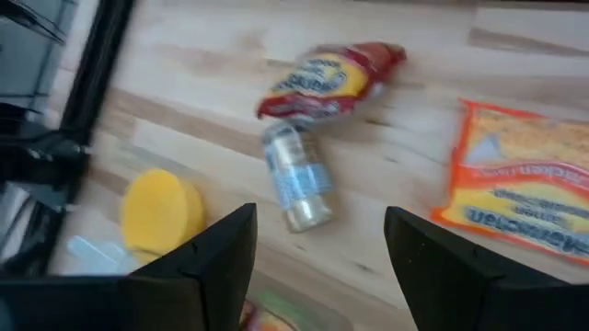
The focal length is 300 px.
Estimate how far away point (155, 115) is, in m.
0.478
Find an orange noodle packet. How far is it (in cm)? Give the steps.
Pixel: (515, 184)
Endpoints: (509, 241), (542, 117)
Span in the image = sqrt((542 - 509)^2 + (241 - 117)^2) = 128 px
Real span ≈ 10.9 cm
Distance from the camera = focal length * real span / span in the image = 300 * 10.9 / 128 = 25.5 cm
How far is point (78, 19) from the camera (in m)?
0.599
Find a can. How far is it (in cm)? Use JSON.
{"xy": [296, 188], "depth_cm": 29.5}
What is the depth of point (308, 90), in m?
0.298
